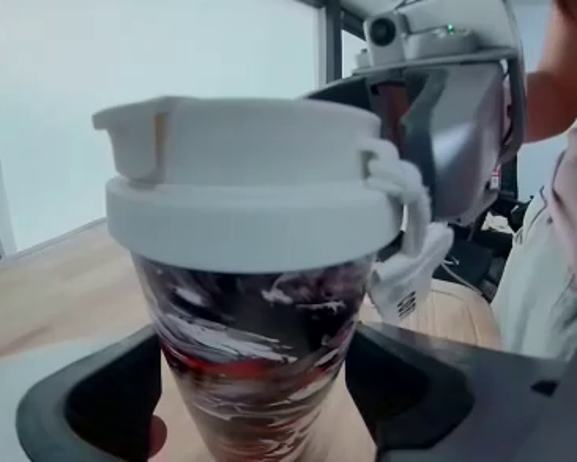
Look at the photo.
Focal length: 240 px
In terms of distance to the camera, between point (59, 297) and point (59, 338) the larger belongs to point (59, 297).
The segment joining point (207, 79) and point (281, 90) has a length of 401 mm.
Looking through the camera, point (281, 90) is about 1090 mm away.
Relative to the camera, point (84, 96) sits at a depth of 567 mm.
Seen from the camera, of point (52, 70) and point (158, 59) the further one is point (158, 59).
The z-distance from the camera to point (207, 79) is 840 mm.
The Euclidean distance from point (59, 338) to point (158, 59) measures 965 mm.
